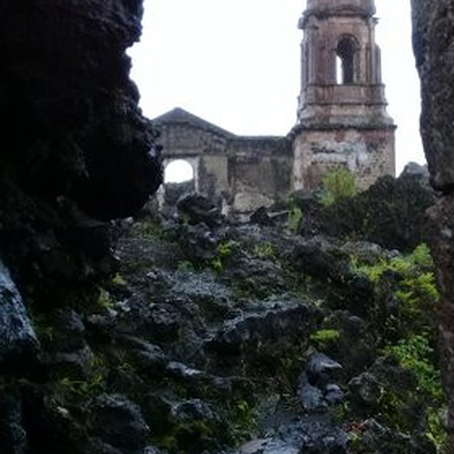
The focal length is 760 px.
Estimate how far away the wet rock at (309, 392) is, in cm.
678.9
